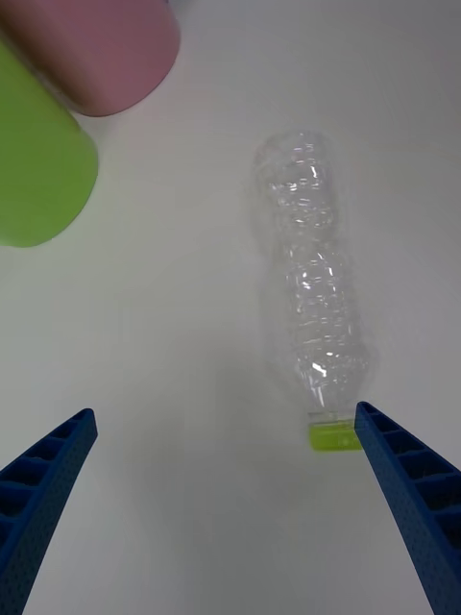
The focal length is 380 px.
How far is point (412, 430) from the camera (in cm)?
22.8
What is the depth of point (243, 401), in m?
0.270
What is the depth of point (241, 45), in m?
0.371
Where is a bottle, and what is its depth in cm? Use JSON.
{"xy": [328, 351], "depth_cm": 23.4}
